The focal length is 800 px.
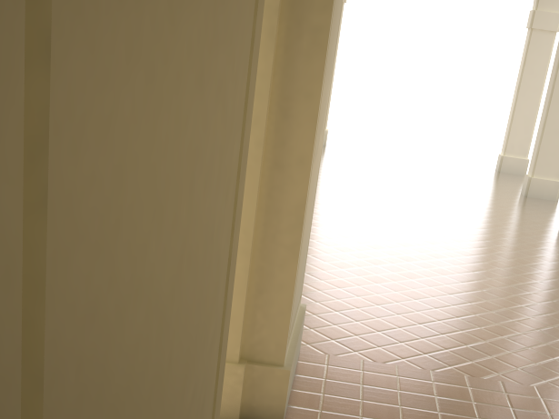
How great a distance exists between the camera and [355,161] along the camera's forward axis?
1962 cm

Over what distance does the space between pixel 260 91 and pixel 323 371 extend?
8.33ft

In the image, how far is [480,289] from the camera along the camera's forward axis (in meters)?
9.51

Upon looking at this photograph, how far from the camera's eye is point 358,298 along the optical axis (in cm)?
851

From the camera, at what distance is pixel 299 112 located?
4977mm

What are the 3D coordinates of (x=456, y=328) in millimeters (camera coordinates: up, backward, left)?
(-1191, -7916, -1789)

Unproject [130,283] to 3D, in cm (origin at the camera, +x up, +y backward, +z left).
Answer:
(-9, -97, 18)

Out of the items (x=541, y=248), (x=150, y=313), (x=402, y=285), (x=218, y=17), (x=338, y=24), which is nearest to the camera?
(x=150, y=313)

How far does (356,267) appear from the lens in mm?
9780

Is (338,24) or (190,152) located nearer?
(190,152)

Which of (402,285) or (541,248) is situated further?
(541,248)

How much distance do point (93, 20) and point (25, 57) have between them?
10 cm

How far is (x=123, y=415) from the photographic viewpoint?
1004 mm

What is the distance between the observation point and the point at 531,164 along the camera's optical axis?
17773 mm

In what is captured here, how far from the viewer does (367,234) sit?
11696 millimetres

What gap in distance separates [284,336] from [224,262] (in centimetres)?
358

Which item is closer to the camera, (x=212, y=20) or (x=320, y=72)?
(x=212, y=20)

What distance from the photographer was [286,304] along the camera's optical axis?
17.1 feet

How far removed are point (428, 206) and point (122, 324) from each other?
46.2 feet

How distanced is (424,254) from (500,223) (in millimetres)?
3678

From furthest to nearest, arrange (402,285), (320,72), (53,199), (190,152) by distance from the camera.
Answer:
(402,285), (320,72), (190,152), (53,199)

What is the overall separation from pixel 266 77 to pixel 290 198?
74cm

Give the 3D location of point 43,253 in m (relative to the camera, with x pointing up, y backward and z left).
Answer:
(-0.04, -0.68, 0.20)
